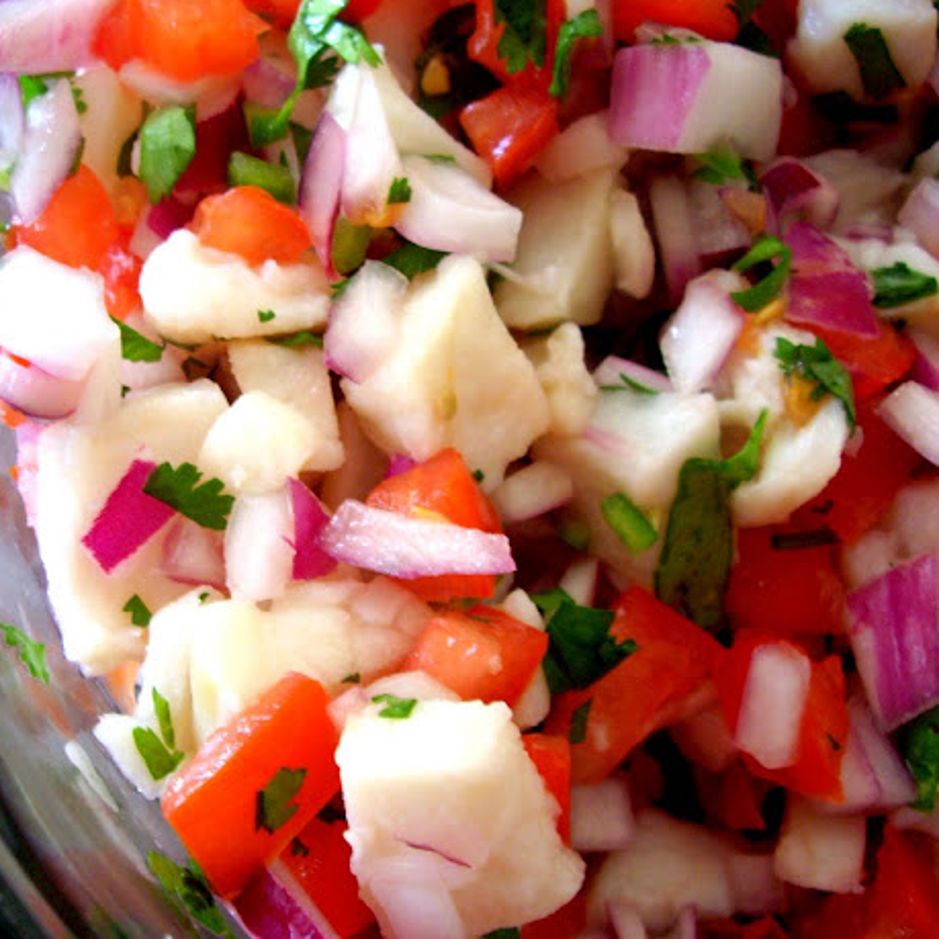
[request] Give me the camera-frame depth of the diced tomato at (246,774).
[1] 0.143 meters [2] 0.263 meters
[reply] [1]
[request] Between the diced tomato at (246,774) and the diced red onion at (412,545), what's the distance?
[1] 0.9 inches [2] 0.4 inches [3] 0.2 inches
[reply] [1]
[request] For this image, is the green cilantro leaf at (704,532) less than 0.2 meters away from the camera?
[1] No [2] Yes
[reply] [2]
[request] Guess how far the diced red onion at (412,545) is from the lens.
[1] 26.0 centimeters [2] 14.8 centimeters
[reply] [2]
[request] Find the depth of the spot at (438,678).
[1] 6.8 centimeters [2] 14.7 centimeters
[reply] [2]
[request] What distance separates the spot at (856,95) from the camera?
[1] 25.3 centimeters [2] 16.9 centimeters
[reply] [2]
